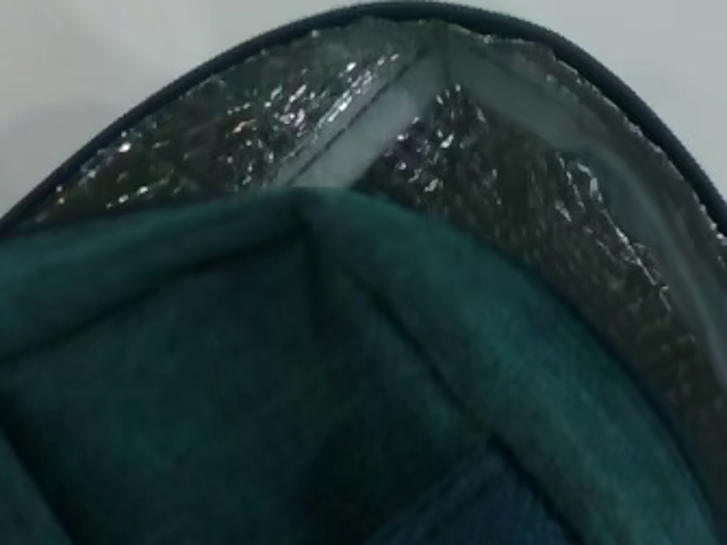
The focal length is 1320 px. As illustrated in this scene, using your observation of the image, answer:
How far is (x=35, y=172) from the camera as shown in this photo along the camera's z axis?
1.235 ft

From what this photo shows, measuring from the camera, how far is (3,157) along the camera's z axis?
0.370 meters

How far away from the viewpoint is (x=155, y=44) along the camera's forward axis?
0.436 metres

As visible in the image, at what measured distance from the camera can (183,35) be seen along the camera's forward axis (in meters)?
0.449

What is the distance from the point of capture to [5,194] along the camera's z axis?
1.198 ft

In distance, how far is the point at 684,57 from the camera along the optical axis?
0.767 meters
